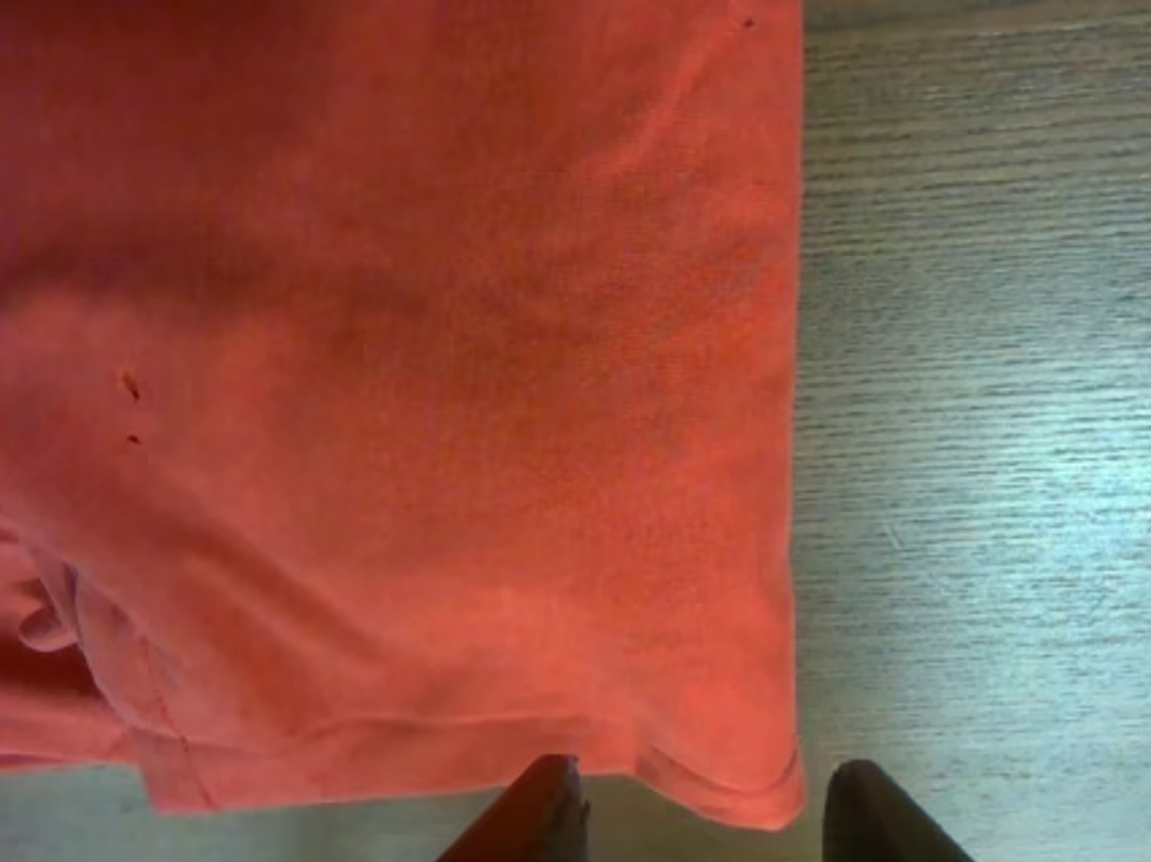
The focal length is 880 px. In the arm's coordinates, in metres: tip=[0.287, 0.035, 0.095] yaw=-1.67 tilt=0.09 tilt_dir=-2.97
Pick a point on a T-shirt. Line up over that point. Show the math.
T-shirt: at (322, 270)
Where the gripper would land: (692, 440)
Offset right in the picture ≈ -0.067 m
Offset up in the picture ≈ 0.034 m
Picture right, in the arm's axes = (cos(yaw), sin(yaw)) = (cos(-1.67), sin(-1.67)) = (-0.099, -0.995)
Picture up, in the arm's axes = (-sin(yaw), cos(yaw)) = (0.995, -0.099)
Move = offset right × picture right + offset up × picture up = -0.067 × (-0.099, -0.995) + 0.034 × (0.995, -0.099) = (0.040, 0.063) m
Goal = tip + move = (0.287, 0.035) + (0.040, 0.063) = (0.327, 0.098) m
Length of the move = √(0.040² + 0.063²) = 0.075 m
Lined up before the move (within 0.02 m)? 0.075 ≥ 0.02, so no
